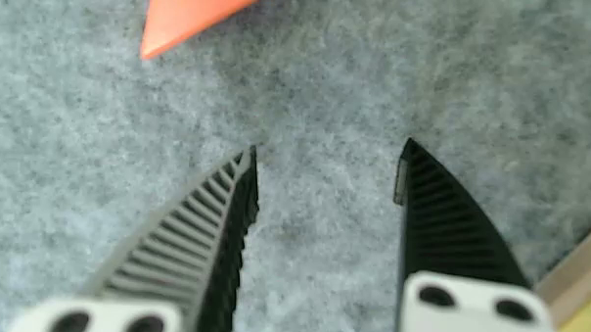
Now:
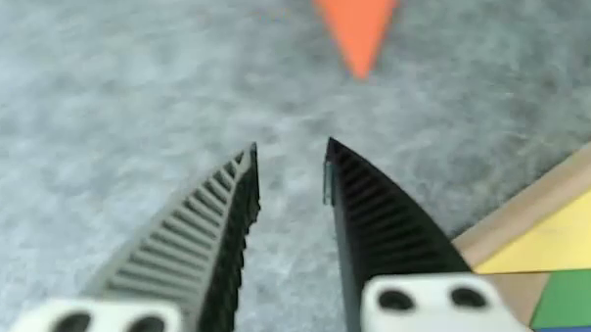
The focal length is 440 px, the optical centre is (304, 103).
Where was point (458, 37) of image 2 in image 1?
[436, 105]
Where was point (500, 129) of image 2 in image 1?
[520, 194]
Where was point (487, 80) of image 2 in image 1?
[488, 144]
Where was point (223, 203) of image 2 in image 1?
on the gripper
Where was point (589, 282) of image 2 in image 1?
out of view
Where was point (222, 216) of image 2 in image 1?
on the gripper
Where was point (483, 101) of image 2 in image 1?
[490, 167]
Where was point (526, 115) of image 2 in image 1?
[549, 171]
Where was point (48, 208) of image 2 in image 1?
out of view
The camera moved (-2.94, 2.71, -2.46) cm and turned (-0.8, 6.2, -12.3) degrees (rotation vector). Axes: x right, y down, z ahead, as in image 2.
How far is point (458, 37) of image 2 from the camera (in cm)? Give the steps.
Same point in image 1: (436, 105)
Lens distortion: small
Without the rotation = (436, 105) rotated by (0.8, -6.2, 12.3) degrees = (383, 121)
Disparity in y = 121 − 37 = 84 px
Pixels from centre = 121 − 103 = 18 px
Depth = (focal length × move down − pixels from centre × move ahead) ÷ disparity = (440 × 2.71 − 18 × (-2.46)) ÷ 84 = (1192.4 − (-44.28)) ÷ 84 = 1236.68 ÷ 84 = 14.7 cm
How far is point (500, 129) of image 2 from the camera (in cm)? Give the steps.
Same point in image 1: (520, 194)
Lens distortion: small
Without the rotation = (520, 194) rotated by (0.8, -6.2, 12.3) degrees = (441, 221)
Disparity in y = 221 − 129 = 92 px
Pixels from centre = 221 − 103 = 118 px
Depth = (focal length × move down − pixels from centre × move ahead) ÷ disparity = (440 × 2.71 − 118 × (-2.46)) ÷ 92 = (1192.4 − (-290.28)) ÷ 92 = 1482.68 ÷ 92 = 16.1 cm
